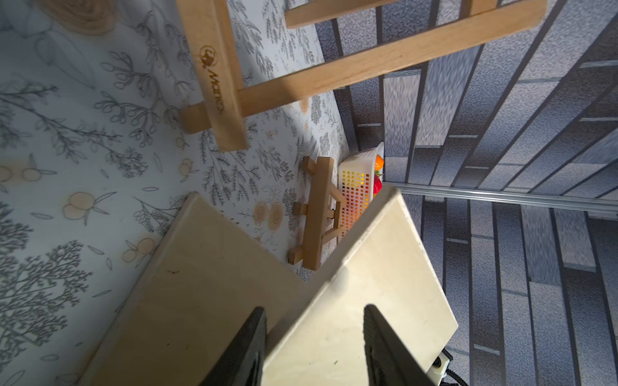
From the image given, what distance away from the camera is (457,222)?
887 mm

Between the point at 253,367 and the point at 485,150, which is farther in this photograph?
the point at 485,150

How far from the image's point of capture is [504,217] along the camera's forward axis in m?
0.846

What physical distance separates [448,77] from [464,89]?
0.052m

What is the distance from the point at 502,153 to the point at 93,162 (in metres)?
0.889

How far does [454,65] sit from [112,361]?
63.7 centimetres

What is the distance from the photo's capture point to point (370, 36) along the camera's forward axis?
0.425 m

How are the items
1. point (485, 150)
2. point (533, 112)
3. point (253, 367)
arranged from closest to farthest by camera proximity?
point (253, 367)
point (533, 112)
point (485, 150)

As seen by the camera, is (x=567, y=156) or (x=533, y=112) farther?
(x=567, y=156)

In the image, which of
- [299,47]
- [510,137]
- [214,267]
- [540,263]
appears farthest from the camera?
[540,263]

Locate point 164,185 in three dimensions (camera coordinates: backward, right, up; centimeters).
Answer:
(-16.5, -11.2, 0.5)

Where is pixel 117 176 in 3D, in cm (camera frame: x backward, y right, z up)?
(-13.7, -12.3, 0.9)

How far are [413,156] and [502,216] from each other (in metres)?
0.442

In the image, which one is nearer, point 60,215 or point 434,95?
point 60,215

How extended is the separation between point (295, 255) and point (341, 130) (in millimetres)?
379

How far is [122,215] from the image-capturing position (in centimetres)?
14.1

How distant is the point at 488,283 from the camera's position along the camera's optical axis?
786mm

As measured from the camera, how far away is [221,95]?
14.1cm

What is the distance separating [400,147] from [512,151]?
0.308 m

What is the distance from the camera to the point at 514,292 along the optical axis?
2.476 feet

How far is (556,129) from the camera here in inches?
21.29

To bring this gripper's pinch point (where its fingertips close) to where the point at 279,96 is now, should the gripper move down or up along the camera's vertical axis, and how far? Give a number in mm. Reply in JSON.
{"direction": "up", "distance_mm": 118}

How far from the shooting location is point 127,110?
0.138 meters

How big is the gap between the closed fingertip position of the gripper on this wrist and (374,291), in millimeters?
43

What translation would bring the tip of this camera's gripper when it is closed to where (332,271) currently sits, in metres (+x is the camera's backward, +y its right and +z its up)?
(0.001, 0.009, 0.018)

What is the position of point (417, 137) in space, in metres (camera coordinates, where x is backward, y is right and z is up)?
(-0.684, 0.332, 0.160)

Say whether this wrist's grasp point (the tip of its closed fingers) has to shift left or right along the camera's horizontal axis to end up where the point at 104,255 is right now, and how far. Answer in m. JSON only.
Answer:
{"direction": "left", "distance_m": 0.129}
